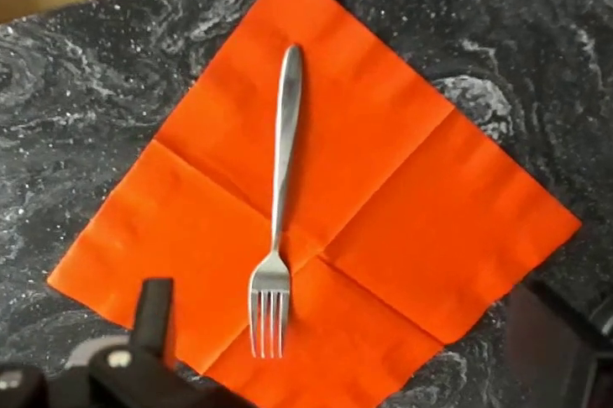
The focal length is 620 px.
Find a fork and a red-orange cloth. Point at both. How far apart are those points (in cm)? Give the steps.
Fork: pixel (269, 280), depth ≈ 40.2 cm
Red-orange cloth: pixel (422, 223), depth ≈ 39.0 cm
Gap across the image ≈ 10.3 cm
Depth gap = 40.2 - 39.0 = 1.2 cm
Straight-line distance = √(gap across the image² + depth gap²) = √(10.3² + 1.2²) = 10.4 cm
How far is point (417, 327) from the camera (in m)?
0.427
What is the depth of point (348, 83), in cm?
34.9
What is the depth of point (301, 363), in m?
0.436
